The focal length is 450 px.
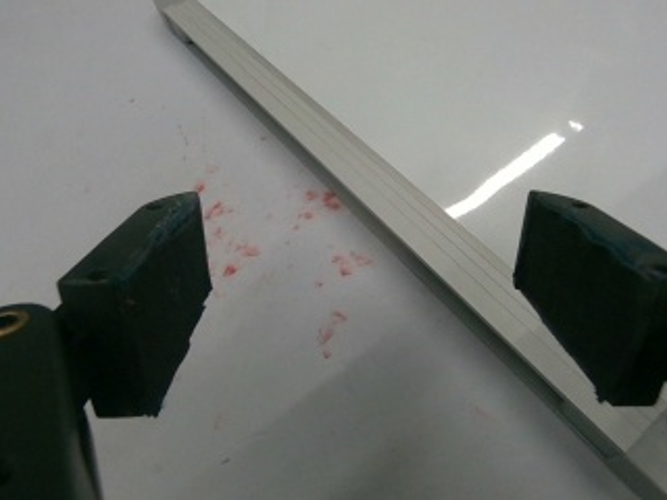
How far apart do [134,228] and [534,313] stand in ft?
0.321

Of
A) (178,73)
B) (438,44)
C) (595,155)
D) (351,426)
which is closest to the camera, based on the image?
(351,426)

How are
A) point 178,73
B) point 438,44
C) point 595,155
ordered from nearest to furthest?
point 595,155
point 438,44
point 178,73

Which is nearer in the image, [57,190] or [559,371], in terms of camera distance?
[559,371]

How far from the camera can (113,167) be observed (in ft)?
0.606

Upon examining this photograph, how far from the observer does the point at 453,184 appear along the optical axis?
0.149 m

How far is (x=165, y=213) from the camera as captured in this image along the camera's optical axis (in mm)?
94

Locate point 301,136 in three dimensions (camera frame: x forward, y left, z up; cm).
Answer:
(16.2, 1.1, 4.1)

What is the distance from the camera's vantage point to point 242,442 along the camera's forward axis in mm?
122

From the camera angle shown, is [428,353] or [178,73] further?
[178,73]

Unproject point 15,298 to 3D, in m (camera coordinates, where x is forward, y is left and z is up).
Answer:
(0.159, 0.112, -0.017)

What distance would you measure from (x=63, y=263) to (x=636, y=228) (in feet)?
0.627

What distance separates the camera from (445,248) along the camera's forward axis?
13.0 centimetres

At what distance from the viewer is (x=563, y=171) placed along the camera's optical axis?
14.6 cm

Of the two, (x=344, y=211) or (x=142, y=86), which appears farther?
(x=142, y=86)

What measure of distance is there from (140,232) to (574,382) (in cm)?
10.2

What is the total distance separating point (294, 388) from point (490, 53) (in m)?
0.146

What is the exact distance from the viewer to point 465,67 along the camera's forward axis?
0.174 m

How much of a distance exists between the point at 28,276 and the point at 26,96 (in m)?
0.108

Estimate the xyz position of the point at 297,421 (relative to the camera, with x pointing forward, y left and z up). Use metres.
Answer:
(0.123, 0.010, -0.047)

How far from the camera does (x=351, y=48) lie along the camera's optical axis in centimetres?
18.9

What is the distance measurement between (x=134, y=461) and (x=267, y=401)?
40 millimetres

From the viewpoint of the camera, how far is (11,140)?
0.670 feet
